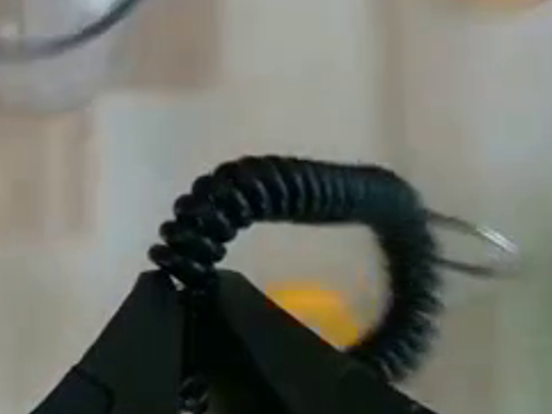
* **the black spring keychain seen at (321, 202) depth (cm):** 11.0
* **the spot at pixel (81, 51) depth estimate (cm):** 23.9
* **the spot at pixel (454, 380) z distance from camera (cm):** 25.1
* **the spot at pixel (193, 250) distance from viewpoint (cm):** 10.2
